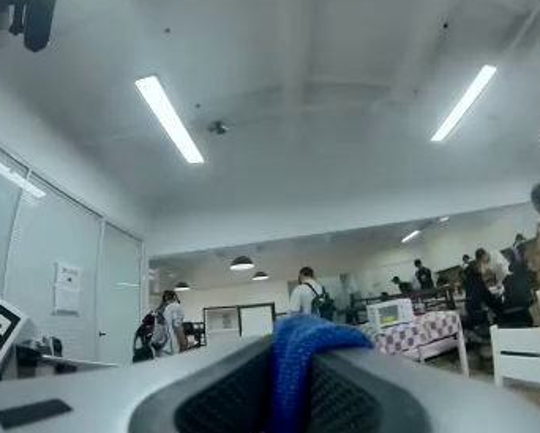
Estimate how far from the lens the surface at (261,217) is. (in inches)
141.3 in
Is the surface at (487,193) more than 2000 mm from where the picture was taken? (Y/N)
Y
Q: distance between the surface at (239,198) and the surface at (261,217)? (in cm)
48.4 cm
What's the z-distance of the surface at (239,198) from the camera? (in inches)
146.8 in
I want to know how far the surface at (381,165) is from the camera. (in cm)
379.9 cm
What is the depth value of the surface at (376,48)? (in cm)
227.8 cm
